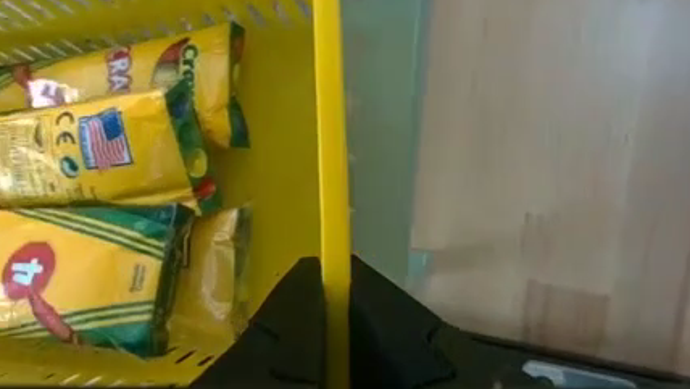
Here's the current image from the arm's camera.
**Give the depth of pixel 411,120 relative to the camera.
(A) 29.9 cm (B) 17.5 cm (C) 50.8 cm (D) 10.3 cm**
(A) 29.9 cm

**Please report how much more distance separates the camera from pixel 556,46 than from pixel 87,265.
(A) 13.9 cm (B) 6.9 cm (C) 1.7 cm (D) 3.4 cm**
(A) 13.9 cm

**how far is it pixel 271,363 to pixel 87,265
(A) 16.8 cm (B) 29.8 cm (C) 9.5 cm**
(C) 9.5 cm

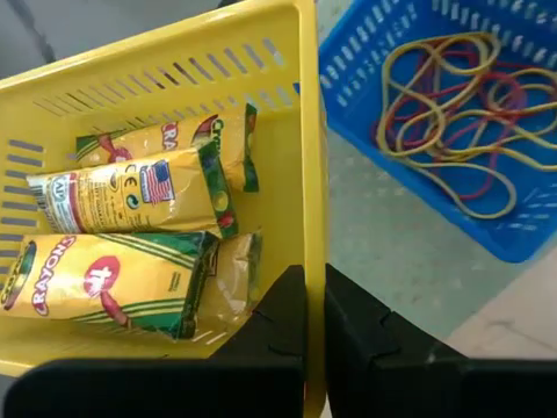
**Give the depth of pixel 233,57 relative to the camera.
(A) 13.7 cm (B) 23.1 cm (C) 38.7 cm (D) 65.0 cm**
(A) 13.7 cm

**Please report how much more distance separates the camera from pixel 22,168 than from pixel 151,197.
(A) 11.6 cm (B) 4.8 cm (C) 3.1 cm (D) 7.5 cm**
(C) 3.1 cm

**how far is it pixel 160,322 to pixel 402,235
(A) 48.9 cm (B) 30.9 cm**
(B) 30.9 cm

